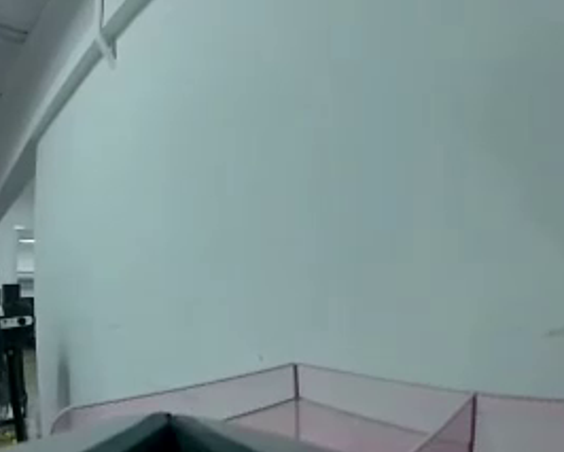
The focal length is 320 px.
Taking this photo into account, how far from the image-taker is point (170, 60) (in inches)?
31.26

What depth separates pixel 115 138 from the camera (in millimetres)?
934

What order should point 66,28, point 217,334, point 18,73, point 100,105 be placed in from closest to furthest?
1. point 217,334
2. point 100,105
3. point 66,28
4. point 18,73

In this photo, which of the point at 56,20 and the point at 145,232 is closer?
the point at 145,232

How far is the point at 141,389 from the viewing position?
2.433ft

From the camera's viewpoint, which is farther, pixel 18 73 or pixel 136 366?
pixel 18 73

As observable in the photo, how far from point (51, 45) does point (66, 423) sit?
2.028m

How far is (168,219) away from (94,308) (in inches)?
19.74

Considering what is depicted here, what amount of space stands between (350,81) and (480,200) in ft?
0.853

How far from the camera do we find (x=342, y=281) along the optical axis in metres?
0.489

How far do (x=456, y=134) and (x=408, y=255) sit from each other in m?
0.170

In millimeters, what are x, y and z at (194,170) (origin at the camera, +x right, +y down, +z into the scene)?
(-192, -127, 698)

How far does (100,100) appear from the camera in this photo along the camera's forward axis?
3.380ft

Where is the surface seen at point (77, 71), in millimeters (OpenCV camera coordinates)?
(-816, -692, 1117)

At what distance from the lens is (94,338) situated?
3.011ft

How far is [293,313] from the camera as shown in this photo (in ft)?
1.728

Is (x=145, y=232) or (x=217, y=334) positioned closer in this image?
(x=217, y=334)

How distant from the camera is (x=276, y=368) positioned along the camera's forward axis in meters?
0.390

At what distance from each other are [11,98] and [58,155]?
1499 mm

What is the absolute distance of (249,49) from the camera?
2.093 ft

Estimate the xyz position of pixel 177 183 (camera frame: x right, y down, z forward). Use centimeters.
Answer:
(-24.3, -10.5, 72.9)

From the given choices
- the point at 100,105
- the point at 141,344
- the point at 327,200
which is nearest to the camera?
the point at 327,200

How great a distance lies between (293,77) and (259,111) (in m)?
0.088
